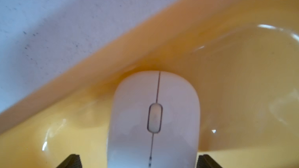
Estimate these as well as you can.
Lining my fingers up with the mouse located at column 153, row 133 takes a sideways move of 0.6 centimeters to the right.
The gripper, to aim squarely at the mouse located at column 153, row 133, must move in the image up.
